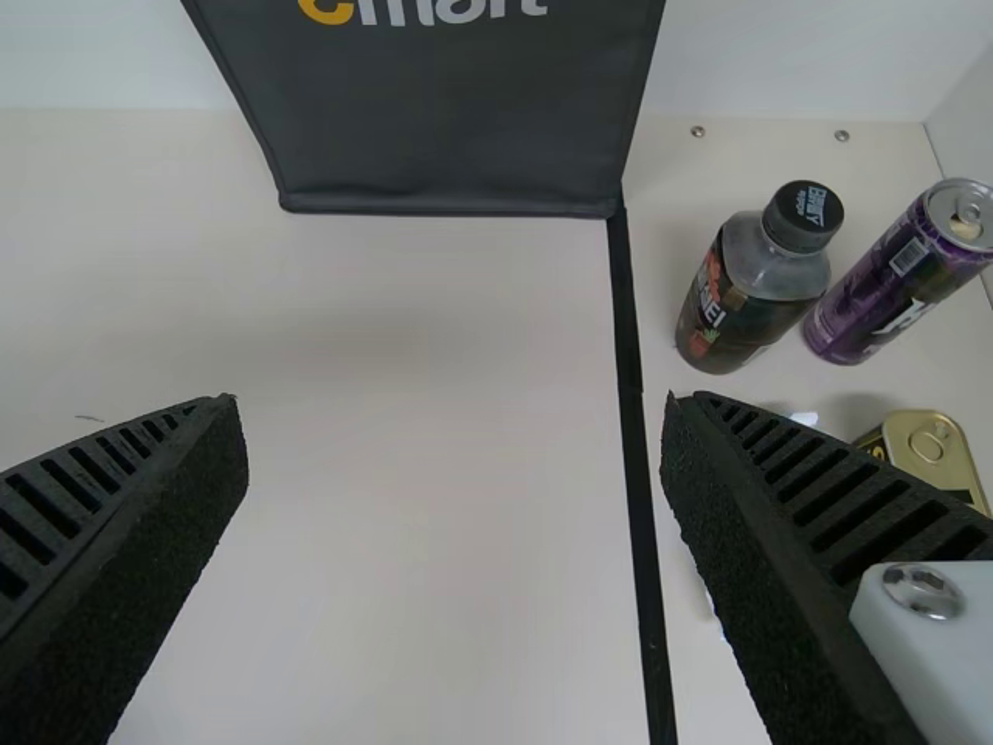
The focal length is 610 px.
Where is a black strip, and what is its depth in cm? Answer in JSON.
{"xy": [626, 314], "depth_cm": 50.7}
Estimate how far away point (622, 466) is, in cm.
45.2
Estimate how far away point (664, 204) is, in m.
0.557
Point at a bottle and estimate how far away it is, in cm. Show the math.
Location: (764, 272)
Endpoints: (718, 235), (800, 317)
Size in the image = √((800 - 718)² + (317 - 235)²) = 116 px
Real size ≈ 7.7 cm
Depth = focal length · real size / size in the image = 610 · 7.7 / 116 = 40.5 cm
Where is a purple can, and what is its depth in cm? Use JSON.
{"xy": [939, 244], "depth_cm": 36.4}
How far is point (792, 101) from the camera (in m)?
0.591
